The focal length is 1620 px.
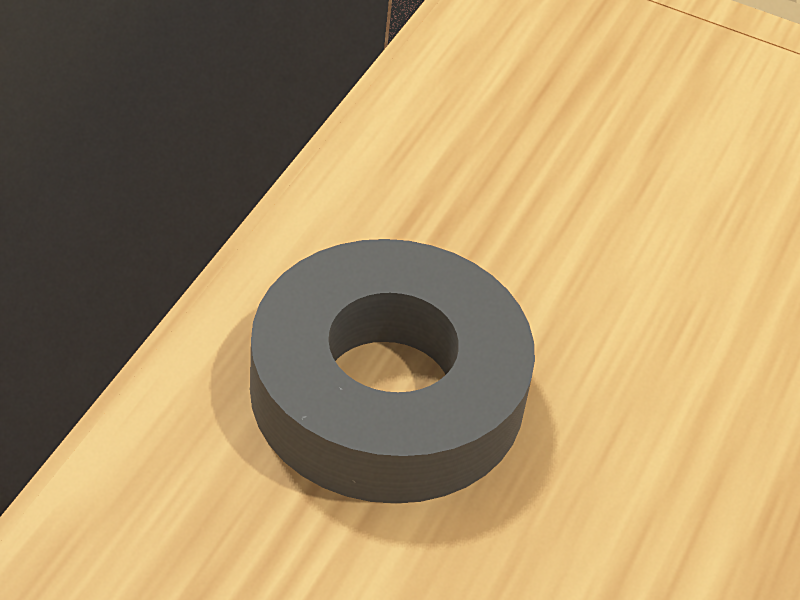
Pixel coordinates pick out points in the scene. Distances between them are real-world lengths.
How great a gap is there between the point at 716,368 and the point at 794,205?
7.1 centimetres

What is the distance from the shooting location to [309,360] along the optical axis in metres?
0.389

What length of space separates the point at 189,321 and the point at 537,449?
0.314 feet

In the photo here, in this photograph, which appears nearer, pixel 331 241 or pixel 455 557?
pixel 455 557

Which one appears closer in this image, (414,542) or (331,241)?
(414,542)

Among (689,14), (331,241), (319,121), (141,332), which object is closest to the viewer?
(331,241)

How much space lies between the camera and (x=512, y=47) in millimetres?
506

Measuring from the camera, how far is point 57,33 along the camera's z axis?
0.858m

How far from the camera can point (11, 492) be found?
1.010 m

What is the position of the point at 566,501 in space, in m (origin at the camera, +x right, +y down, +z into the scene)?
(0.040, 0.049, 0.391)

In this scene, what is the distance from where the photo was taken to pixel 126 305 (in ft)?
3.585

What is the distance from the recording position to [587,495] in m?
0.393

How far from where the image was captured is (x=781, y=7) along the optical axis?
3.501ft

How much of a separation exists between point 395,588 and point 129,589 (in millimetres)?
60

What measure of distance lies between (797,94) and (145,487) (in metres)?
0.244

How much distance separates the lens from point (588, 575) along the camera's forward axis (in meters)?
0.378

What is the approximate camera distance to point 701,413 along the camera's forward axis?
41.3cm

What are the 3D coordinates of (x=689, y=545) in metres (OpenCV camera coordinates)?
(0.069, 0.058, 0.386)

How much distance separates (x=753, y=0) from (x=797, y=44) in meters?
0.573

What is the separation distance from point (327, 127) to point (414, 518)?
0.138 meters

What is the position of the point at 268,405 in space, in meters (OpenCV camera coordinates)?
(-0.031, 0.025, 0.385)

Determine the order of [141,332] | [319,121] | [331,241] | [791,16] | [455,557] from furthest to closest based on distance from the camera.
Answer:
[319,121] > [141,332] > [791,16] > [331,241] > [455,557]
